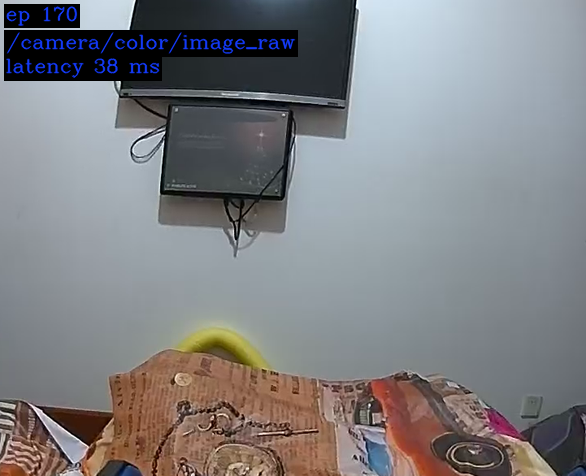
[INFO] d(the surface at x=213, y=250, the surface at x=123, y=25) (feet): 2.8
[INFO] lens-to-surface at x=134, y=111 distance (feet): 5.2
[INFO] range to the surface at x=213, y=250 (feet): 5.3
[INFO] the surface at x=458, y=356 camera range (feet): 5.6
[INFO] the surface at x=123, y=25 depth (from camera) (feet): 5.1
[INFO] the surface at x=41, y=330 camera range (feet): 5.2
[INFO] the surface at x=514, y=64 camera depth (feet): 5.4
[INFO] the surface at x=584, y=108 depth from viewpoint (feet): 5.5
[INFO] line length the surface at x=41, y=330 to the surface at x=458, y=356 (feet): 4.9
